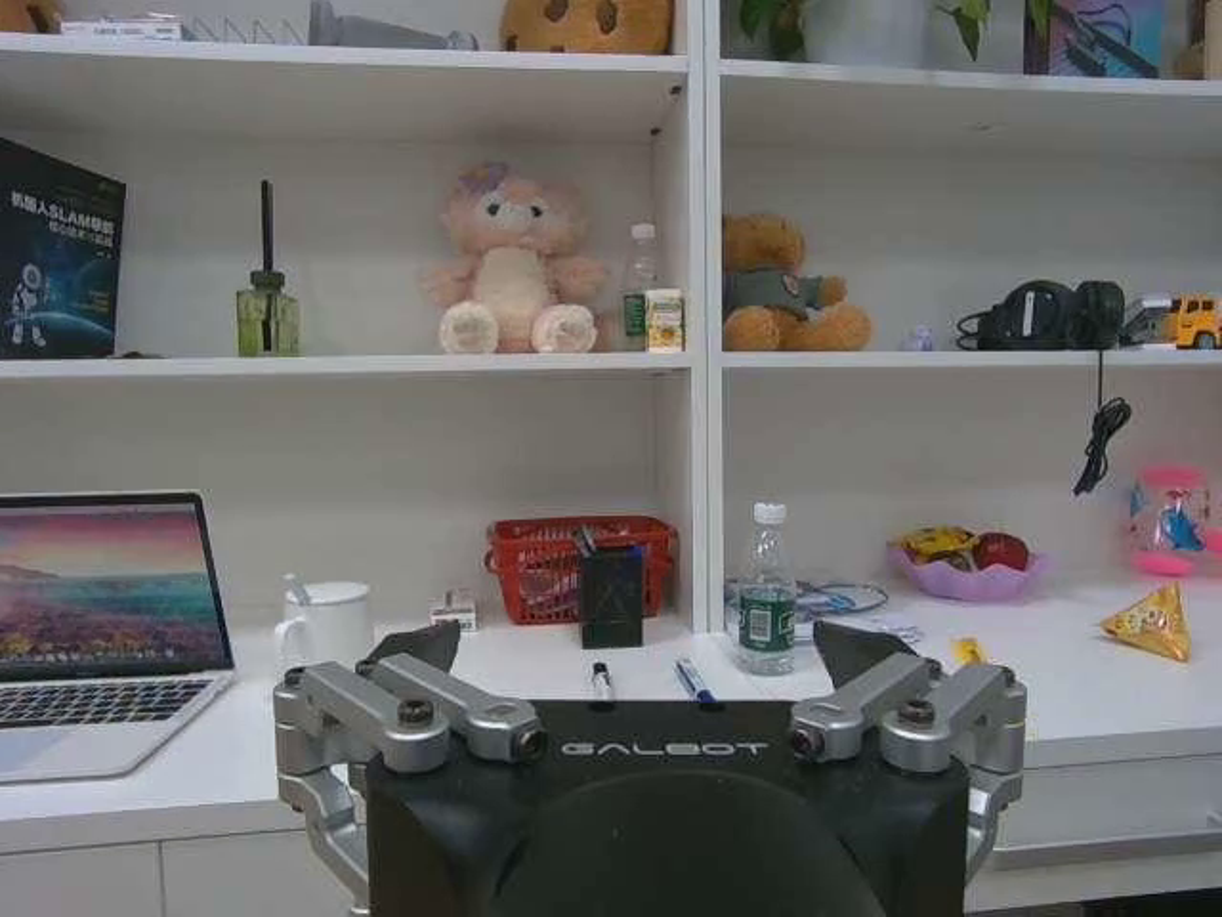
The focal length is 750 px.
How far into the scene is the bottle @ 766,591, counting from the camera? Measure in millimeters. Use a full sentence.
Seen from the camera, the bottle @ 766,591 lies at a depth of 773 millimeters.

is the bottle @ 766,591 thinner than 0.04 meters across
Nope

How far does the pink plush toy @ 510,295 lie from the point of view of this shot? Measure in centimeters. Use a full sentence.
The pink plush toy @ 510,295 lies at roughly 96.6 centimeters from the camera.

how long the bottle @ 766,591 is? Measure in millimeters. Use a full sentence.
The real-world length of the bottle @ 766,591 comes to approximately 178 millimeters.

